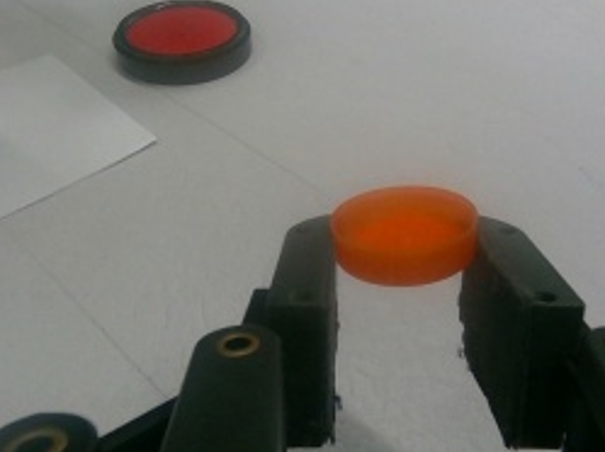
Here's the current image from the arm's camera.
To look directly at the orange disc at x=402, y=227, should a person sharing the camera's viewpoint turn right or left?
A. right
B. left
A.
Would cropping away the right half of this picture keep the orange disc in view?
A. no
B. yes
A.
